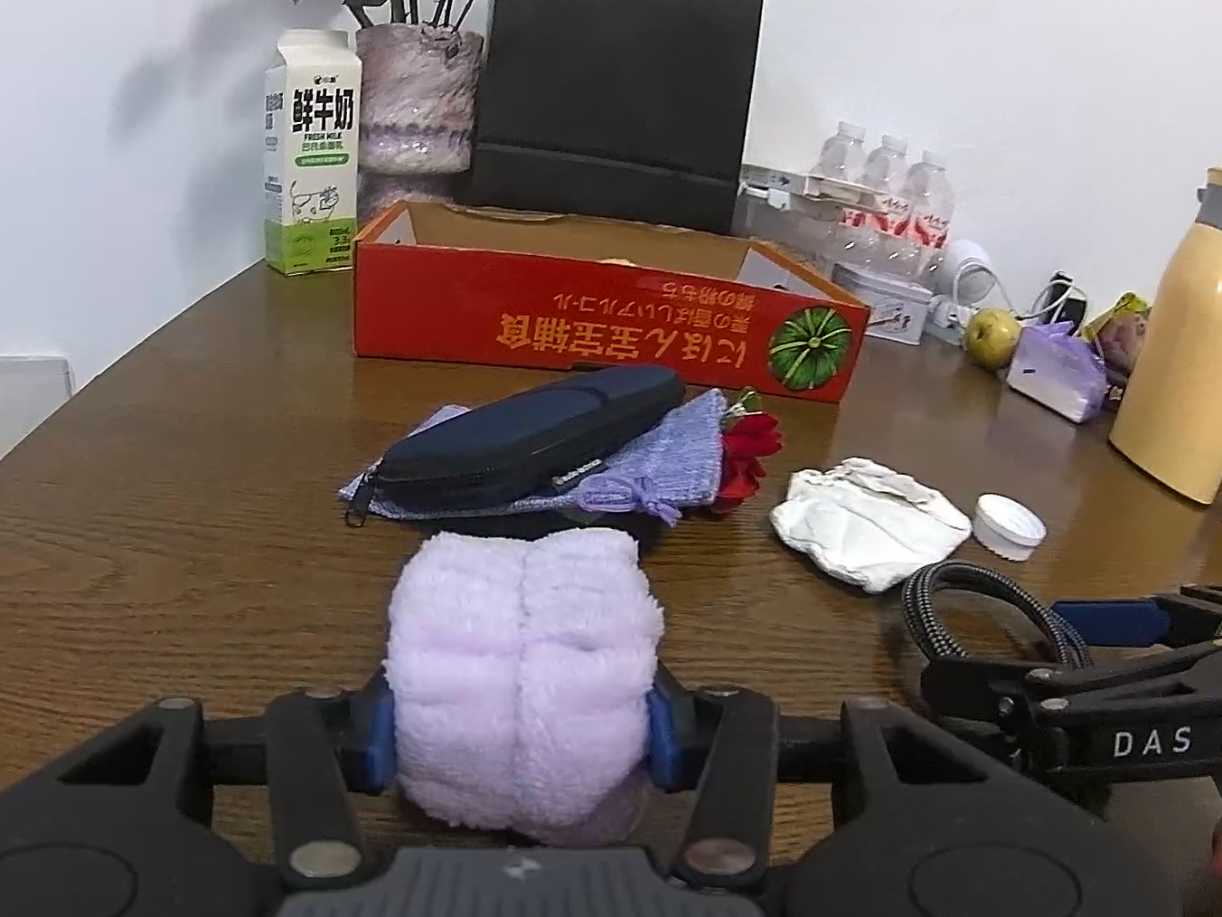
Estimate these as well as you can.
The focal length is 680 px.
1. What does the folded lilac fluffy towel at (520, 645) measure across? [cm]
My estimate is 4.9 centimetres.
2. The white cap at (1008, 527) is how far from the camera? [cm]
Approximately 27.0 centimetres.
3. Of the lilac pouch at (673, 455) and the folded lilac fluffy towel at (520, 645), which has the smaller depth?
The folded lilac fluffy towel is nearer the lens.
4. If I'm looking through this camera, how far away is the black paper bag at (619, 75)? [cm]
The depth is 54.0 centimetres.
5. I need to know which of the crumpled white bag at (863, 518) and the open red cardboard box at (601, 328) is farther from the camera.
I'd go with the open red cardboard box.
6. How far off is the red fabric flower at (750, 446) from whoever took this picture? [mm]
I'd estimate 258 millimetres.
